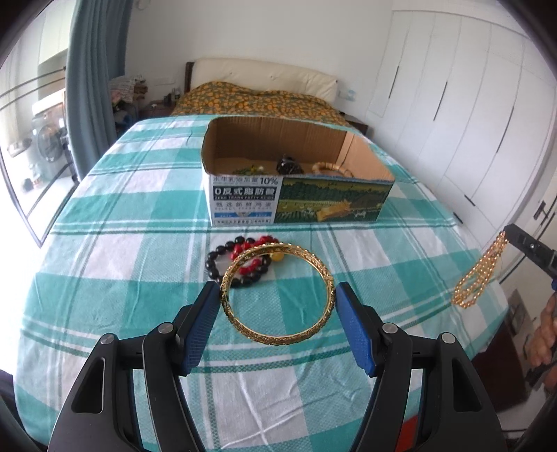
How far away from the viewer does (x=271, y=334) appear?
19.5 centimetres

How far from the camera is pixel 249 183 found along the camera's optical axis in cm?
24.6

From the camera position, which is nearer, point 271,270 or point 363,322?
point 363,322

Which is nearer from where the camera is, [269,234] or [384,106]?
[269,234]

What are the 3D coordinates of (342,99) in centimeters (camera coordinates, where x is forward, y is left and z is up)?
(238.3, -87.8, 174.2)

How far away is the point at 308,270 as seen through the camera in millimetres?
257

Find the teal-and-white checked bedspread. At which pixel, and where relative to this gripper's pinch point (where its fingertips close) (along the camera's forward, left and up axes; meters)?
[122, 264], offset (0.081, 0.188, -0.007)

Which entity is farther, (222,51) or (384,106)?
(384,106)

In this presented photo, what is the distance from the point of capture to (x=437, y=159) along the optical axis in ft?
5.299

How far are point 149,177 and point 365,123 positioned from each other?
285.4cm

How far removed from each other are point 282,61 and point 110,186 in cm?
247.2

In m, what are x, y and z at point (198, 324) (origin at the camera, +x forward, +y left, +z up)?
(0.081, 0.033, -0.040)

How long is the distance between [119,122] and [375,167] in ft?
7.223

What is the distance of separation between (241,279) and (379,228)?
0.253 metres

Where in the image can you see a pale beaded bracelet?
(331, 167)

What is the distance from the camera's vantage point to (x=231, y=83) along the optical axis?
1828mm

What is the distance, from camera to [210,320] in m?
0.096

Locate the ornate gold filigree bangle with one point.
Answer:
(277, 294)

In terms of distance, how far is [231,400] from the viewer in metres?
0.138

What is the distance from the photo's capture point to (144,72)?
1.592 meters
